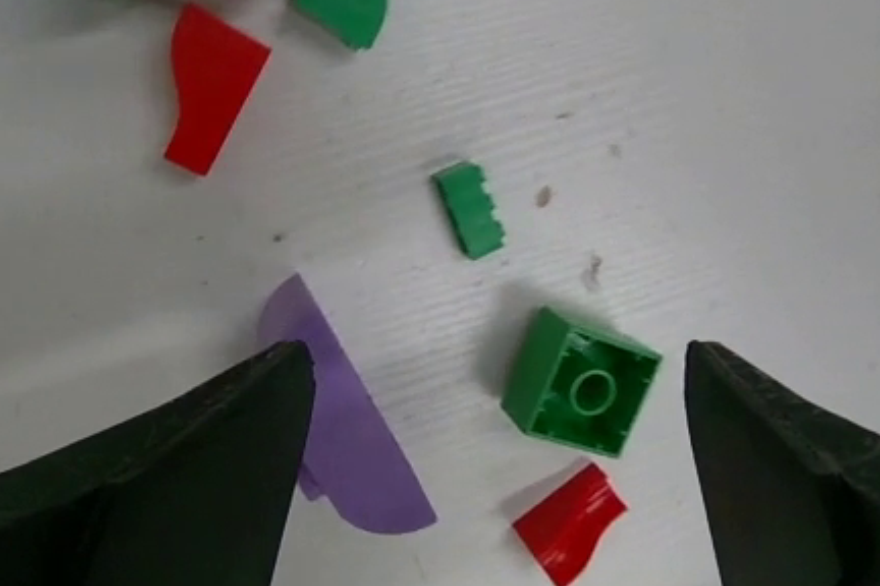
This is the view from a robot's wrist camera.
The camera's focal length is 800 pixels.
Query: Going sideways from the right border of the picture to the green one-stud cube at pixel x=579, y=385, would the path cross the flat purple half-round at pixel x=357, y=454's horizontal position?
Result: no
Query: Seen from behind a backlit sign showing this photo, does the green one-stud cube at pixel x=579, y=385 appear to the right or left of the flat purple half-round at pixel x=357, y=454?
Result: left
